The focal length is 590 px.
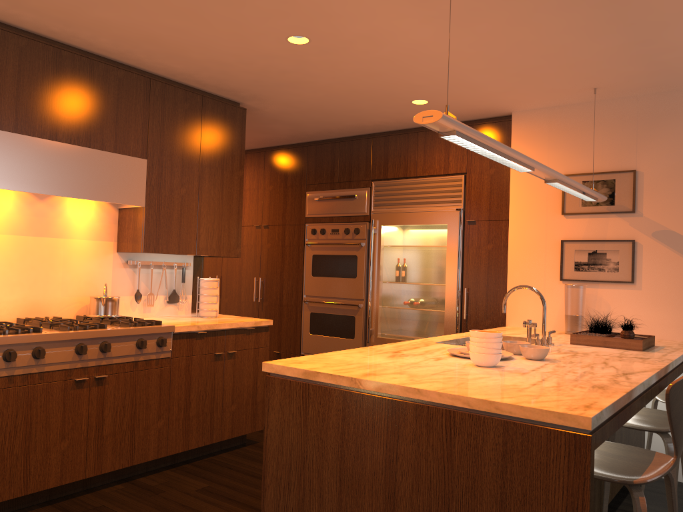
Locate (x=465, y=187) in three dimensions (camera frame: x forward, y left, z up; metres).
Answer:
(5.28, -1.11, 0.62)

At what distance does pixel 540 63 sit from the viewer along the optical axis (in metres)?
3.57

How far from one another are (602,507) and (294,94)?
10.8 ft

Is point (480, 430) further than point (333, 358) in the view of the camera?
No

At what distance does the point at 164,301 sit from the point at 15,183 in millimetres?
1463

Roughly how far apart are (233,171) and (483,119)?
2076 mm

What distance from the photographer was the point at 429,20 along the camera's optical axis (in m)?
3.01

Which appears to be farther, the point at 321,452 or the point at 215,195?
the point at 215,195

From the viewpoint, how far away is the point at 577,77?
378 cm

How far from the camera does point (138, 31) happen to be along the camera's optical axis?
3296 millimetres

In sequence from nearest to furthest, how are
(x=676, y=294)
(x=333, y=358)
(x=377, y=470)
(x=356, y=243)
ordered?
(x=377, y=470) < (x=333, y=358) < (x=676, y=294) < (x=356, y=243)

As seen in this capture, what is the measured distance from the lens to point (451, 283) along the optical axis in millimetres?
4915

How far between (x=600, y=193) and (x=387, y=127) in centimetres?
191

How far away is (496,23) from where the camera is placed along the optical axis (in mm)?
3025

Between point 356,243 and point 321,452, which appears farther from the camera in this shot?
point 356,243

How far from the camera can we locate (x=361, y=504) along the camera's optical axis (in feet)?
6.90

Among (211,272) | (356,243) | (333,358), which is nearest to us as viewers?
(333,358)

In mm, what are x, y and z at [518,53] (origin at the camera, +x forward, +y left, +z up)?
(3421, -1024, 1171)

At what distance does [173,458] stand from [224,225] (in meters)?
1.69

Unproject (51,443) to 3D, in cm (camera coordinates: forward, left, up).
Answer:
(310, 152, -98)

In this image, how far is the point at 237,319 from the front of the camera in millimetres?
4386

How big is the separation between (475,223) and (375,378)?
2.95 metres

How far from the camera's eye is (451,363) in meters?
2.58
